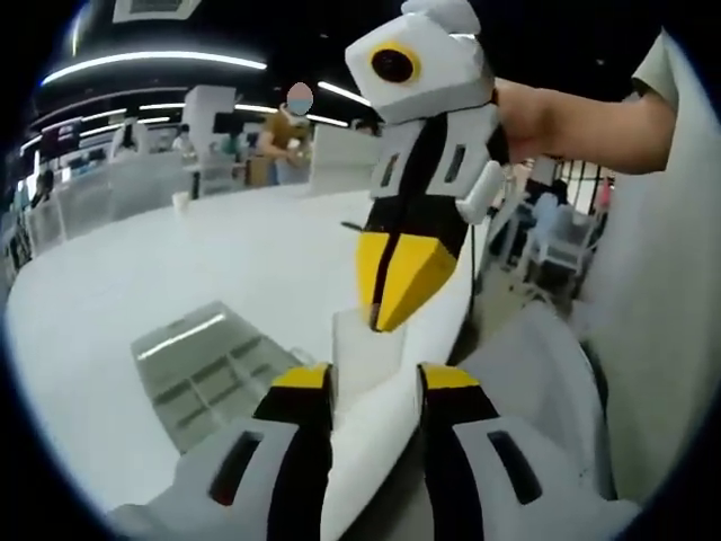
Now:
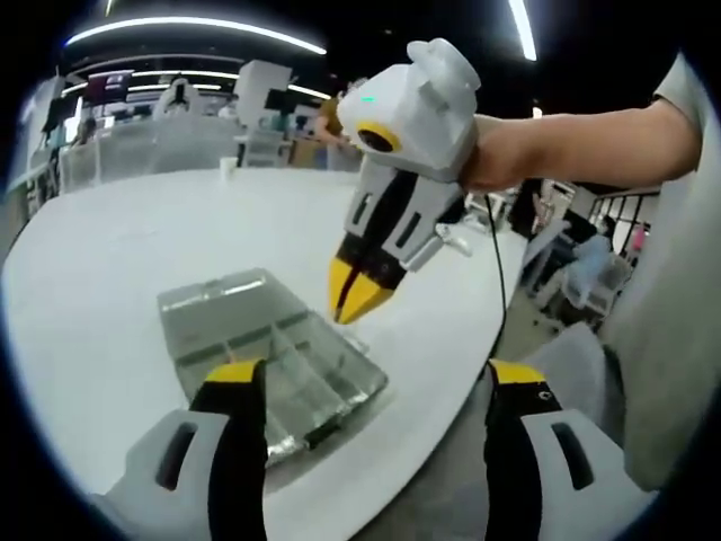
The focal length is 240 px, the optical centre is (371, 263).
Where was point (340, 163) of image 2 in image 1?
[291, 176]
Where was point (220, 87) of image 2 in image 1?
[168, 118]
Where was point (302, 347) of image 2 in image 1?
[258, 372]
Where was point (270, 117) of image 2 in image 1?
[220, 141]
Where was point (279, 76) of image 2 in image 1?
[224, 97]
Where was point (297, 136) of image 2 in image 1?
[250, 155]
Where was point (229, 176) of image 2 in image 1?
[183, 211]
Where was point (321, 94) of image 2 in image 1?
[267, 108]
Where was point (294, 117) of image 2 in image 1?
[244, 136]
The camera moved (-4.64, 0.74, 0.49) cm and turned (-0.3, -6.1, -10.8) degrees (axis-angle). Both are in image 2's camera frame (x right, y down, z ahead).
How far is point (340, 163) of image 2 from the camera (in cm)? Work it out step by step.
Same point in image 1: (291, 176)
Lens distortion: small
Corrected for the turn = (291, 176) rotated by (0.3, 6.1, 10.8) degrees = (335, 166)
Parallax in x = 335 − 340 = -5 px, too small to triangulate
Depth ≈ 146.3 cm
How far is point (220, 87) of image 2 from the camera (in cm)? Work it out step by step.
Same point in image 1: (168, 118)
Lens distortion: too large to triangulate
Depth ≈ 292.9 cm
